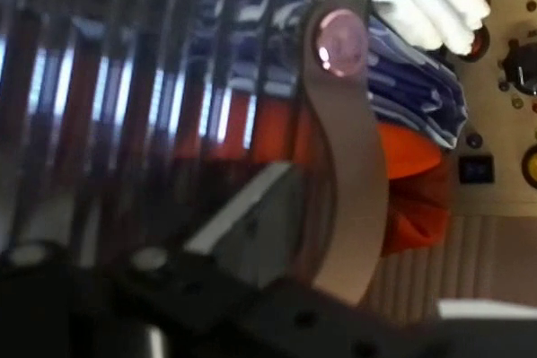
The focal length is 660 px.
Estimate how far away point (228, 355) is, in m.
0.111
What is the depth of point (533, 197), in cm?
34.2
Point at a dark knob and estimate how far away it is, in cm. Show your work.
Pixel: (533, 58)
Endpoints: (532, 42), (532, 95)
Size in the image = 95 - 42 = 53 px
Actual size ≈ 2.8 cm
Distance = focal length × actual size / size in the image = 660 × 2.8 / 53 = 34.9 cm
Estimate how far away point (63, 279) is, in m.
0.102
